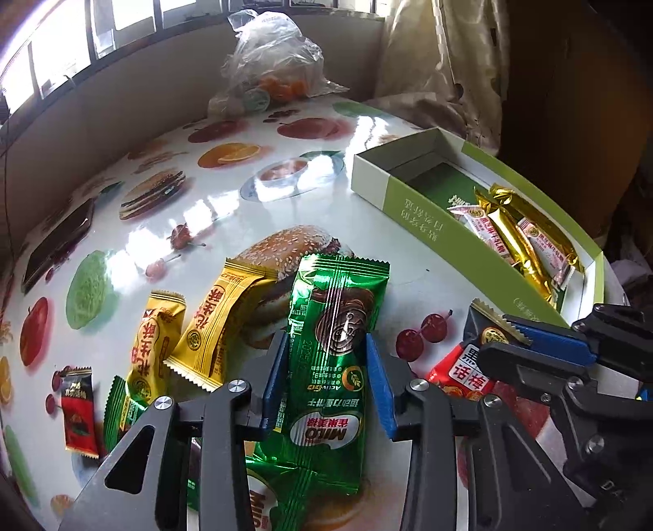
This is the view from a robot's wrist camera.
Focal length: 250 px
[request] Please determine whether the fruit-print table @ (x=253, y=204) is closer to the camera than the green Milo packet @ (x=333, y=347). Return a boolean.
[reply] false
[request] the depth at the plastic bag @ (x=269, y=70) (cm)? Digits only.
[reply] 30.0
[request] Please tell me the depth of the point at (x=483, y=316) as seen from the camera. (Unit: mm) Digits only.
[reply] 103
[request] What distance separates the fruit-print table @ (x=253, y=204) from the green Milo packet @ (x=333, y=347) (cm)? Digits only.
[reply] 14.8
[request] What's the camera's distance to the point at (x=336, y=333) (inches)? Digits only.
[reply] 4.5
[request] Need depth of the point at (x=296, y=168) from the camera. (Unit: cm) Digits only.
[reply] 23.8
